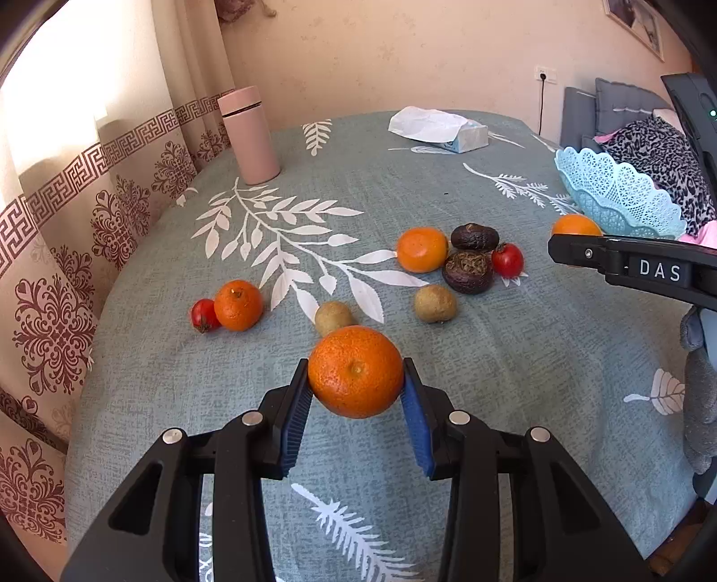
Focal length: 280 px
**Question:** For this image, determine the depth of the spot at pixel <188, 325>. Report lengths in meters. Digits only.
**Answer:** 0.207

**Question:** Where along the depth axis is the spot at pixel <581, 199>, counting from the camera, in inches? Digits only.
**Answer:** 8.5

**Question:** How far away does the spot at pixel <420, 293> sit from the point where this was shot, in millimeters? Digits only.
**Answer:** 181

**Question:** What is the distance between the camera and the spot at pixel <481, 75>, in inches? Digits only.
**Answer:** 36.1

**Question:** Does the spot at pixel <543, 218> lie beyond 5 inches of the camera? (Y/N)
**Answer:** Y

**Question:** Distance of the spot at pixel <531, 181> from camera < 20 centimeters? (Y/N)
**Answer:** N

